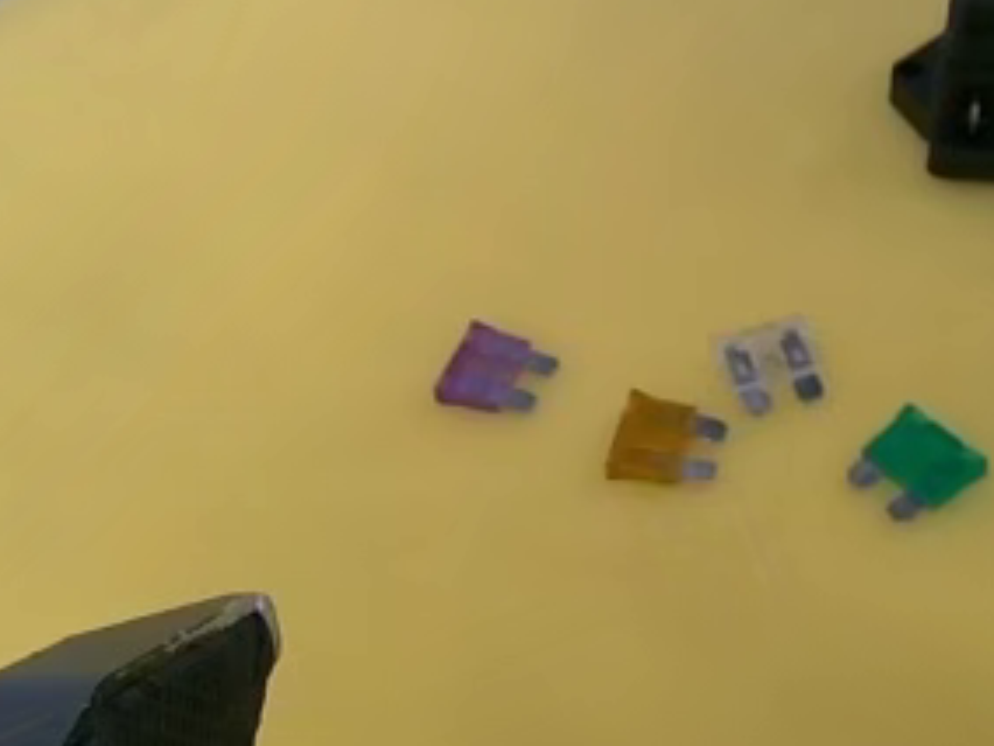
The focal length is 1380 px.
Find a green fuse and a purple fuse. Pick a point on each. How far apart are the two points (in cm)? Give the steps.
Green fuse: at (911, 453), depth ~ 23.1 cm
Purple fuse: at (491, 358), depth ~ 26.2 cm
Gap in the image plane ~ 7.5 cm
Depth gap = 26.2 - 23.1 = 3.1 cm
Straight-line distance = sqrt(gap in the image plane**2 + depth gap**2) = sqrt(7.5**2 + 3.1**2) = 8.1 cm
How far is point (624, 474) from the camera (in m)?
0.238
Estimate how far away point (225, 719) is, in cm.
9.2
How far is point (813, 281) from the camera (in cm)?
26.4
